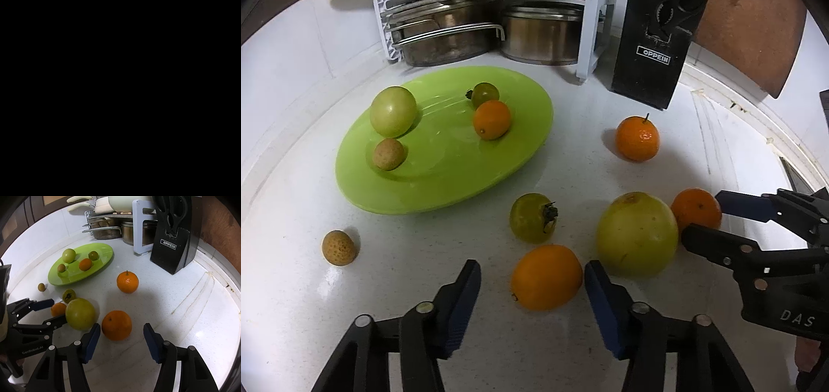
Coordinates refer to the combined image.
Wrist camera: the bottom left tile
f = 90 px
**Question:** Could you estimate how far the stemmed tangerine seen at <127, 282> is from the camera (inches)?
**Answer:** I'd say 6.2 inches.

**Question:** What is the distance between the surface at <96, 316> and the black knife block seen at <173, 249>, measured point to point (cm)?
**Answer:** It's about 21.2 centimetres.

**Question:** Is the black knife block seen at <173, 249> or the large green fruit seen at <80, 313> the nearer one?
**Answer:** The large green fruit is closest.

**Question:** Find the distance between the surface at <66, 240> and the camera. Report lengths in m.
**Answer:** The depth is 0.379 metres.

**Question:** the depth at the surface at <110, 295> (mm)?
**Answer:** It's about 180 millimetres away.

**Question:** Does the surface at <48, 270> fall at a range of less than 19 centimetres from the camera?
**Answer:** no

